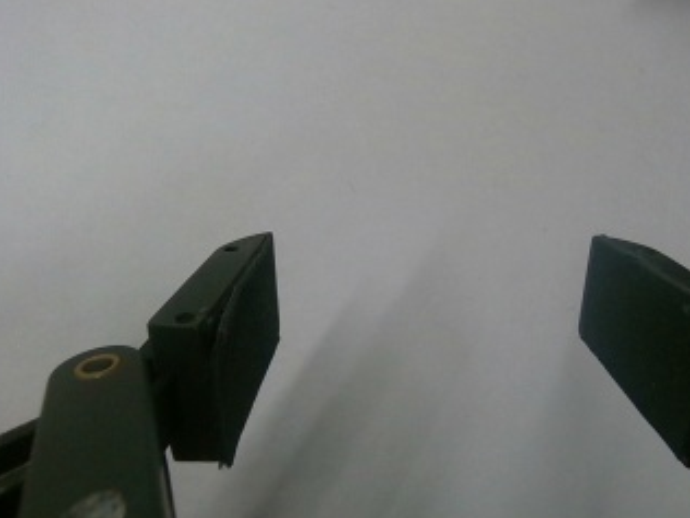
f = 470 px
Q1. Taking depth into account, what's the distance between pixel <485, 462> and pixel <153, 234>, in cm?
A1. Close to 11.8 centimetres.

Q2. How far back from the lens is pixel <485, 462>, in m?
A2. About 0.121 metres.

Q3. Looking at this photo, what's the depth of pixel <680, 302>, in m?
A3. Roughly 0.071 metres from the viewpoint.

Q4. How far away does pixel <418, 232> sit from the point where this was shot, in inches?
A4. Pixel <418, 232> sits about 6.2 inches away.

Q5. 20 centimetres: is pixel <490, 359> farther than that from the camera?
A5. No.

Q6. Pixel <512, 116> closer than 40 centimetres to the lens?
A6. Yes.

